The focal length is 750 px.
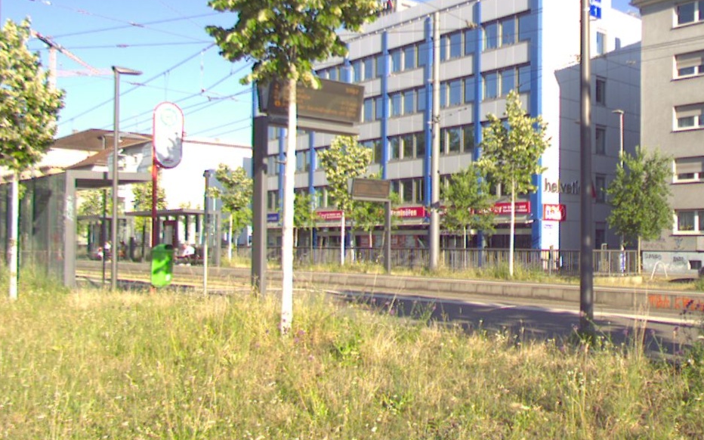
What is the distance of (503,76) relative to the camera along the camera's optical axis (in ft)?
167

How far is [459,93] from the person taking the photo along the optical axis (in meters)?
56.8

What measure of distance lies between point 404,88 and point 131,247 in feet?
73.6

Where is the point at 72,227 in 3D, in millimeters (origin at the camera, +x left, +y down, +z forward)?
(6031, 160, 17893)

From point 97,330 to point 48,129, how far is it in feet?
22.8

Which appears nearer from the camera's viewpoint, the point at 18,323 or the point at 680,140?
the point at 18,323

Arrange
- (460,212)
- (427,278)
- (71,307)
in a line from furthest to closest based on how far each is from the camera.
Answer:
(460,212)
(427,278)
(71,307)

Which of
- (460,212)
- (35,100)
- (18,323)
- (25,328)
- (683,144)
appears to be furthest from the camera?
(460,212)

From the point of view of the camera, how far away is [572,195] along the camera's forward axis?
48140mm

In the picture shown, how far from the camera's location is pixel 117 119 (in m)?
16.3

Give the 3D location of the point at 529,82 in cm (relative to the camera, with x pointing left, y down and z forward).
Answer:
(-1138, -848, 4682)

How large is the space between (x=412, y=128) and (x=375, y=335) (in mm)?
49406

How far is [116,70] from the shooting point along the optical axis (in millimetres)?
16106

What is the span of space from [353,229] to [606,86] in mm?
20332

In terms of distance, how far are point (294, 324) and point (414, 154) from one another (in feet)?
161

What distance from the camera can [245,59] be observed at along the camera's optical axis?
8.66 meters

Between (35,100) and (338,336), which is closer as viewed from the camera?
(338,336)

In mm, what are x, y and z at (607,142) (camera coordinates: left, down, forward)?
(-17882, -5264, 50676)

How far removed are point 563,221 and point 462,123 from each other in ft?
32.5

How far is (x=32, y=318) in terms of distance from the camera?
12.9 meters

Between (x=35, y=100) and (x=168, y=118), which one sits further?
(x=35, y=100)

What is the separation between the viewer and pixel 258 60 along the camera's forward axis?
8568 millimetres

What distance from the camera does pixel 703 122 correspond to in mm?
37683
